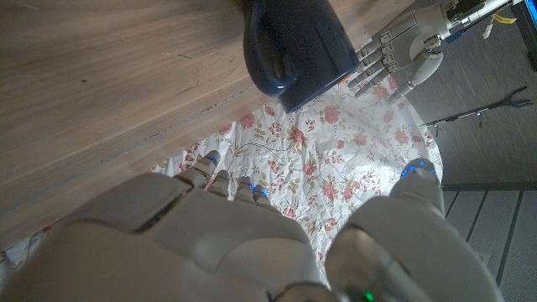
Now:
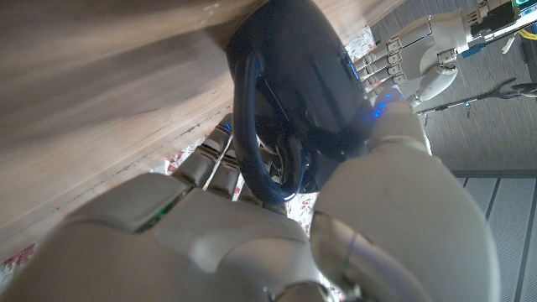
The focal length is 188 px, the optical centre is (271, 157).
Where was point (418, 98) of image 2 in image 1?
[410, 83]
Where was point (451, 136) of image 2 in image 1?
[465, 146]
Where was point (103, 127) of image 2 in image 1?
[155, 59]
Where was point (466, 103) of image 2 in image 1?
[477, 113]
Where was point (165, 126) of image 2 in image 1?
[191, 87]
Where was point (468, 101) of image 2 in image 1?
[479, 110]
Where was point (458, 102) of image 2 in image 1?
[469, 112]
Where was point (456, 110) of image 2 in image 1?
[467, 120]
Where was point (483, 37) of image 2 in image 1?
[460, 22]
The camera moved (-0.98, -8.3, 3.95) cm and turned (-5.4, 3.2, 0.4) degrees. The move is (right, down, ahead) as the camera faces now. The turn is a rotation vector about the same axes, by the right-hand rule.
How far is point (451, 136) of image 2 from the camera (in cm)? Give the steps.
Match in image 1: (465, 146)
Lens distortion: small
With the camera's turn undone = (465, 146) rotated by (5.4, -3.2, -0.4) degrees = (446, 128)
Parallax in y = 128 − 136 = -8 px, too small to triangulate
Depth by eye ≈ 170.6 cm
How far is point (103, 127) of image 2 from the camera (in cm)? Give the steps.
Match in image 1: (155, 59)
Lens distortion: small, but non-square pixels can throw off triangulation
Depth by eye ≈ 12.3 cm
